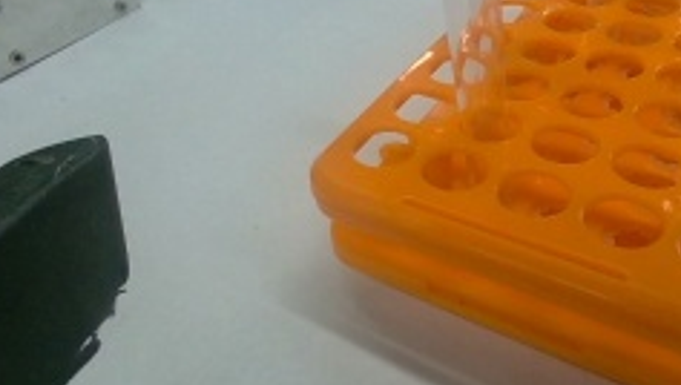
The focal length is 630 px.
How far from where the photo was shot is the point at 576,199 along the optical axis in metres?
0.151

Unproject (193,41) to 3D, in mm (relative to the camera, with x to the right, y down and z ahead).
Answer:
(-82, -86, 356)

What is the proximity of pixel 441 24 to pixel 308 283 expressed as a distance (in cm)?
18.2

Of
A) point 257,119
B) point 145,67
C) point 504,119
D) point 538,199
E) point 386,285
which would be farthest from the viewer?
point 145,67

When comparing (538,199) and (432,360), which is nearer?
(538,199)

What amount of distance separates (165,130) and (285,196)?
0.082 m

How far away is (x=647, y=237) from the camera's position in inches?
5.58

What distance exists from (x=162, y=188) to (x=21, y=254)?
197mm

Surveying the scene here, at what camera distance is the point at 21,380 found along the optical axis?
0.223ft

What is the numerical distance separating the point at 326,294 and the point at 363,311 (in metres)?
0.015

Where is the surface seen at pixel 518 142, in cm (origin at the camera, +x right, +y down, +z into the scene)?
(5.0, -1.4, 17.0)

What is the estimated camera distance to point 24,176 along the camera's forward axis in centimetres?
7.5

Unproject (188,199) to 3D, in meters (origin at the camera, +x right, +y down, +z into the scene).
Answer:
(-0.060, 0.003, 0.252)

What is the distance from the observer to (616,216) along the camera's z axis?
14.8 cm

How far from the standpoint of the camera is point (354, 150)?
0.180 metres

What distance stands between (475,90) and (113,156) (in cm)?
17.3

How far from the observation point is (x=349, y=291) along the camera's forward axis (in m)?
0.204

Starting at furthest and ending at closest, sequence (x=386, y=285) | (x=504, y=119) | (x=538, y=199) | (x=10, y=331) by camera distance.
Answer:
(x=386, y=285)
(x=504, y=119)
(x=538, y=199)
(x=10, y=331)

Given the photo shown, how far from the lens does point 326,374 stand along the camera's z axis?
0.183 m

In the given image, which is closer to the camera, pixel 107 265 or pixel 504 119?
pixel 107 265

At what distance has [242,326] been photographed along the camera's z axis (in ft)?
0.660

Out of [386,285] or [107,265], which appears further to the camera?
[386,285]

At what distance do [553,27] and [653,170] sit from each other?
8.8cm
